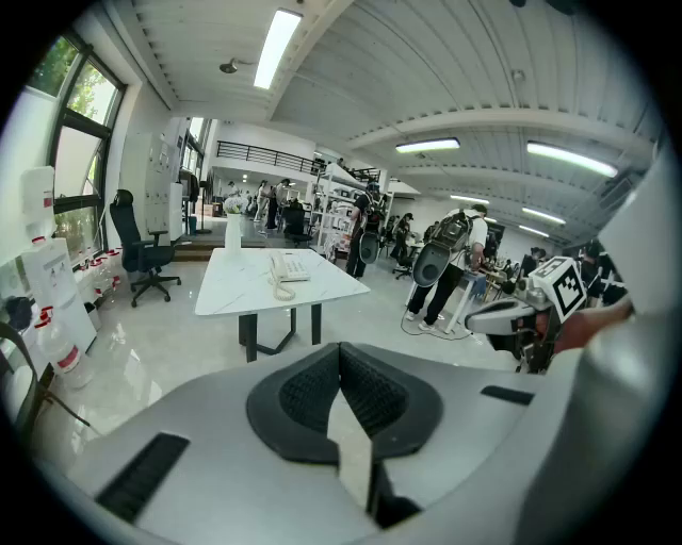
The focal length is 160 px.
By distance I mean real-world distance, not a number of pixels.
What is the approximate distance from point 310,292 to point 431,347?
5.171 ft

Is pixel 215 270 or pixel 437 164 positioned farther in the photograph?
pixel 437 164

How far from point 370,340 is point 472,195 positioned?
5.61m

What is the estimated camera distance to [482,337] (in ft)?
5.61

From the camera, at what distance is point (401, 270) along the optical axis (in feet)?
11.85

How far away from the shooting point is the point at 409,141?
259.8 cm

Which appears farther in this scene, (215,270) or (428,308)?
(428,308)

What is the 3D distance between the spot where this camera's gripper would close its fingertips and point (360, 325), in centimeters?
168.6

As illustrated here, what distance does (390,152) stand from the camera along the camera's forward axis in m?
3.45

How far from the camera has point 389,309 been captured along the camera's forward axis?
2.12 metres

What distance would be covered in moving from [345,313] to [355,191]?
3058 millimetres

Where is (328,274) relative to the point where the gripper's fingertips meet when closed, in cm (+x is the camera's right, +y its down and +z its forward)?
(-6.6, -2.6, 75.6)

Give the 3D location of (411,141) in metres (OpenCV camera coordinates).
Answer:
(1.462, -2.592, 2.573)

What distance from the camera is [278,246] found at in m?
3.50

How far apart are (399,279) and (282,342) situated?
9.291 ft

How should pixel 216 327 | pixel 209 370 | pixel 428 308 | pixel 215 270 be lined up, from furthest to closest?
pixel 428 308, pixel 216 327, pixel 209 370, pixel 215 270

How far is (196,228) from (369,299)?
398.5 centimetres

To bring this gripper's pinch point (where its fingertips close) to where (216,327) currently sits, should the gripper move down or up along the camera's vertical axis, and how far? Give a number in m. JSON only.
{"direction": "down", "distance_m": 0.463}

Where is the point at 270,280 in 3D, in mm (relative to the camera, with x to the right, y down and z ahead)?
(-291, 48, 644)

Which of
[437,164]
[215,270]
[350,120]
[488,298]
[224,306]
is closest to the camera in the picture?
[224,306]

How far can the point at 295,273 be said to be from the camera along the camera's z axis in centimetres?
71.8

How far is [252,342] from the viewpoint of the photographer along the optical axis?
0.67 metres

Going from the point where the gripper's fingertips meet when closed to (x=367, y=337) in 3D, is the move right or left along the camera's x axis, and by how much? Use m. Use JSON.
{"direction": "right", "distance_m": 0.267}

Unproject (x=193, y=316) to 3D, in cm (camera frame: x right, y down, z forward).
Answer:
(-138.1, 45.3, 117.8)

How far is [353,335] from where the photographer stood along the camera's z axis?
150.3cm

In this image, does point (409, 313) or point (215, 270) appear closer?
point (215, 270)

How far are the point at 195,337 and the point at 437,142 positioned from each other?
3.74 meters
